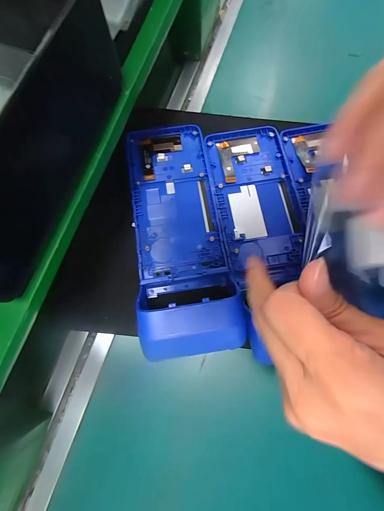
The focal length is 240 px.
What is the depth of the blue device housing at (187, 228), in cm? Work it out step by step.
Endpoints: (160, 127), (196, 355)
True size: about 20.4 cm
Apparent size = sqrt((196 - 160)^2 + (355 - 127)^2) = 231 px
Distance = focal length * true size / apparent size = 240 * 20.4 / 231 = 21.2 cm
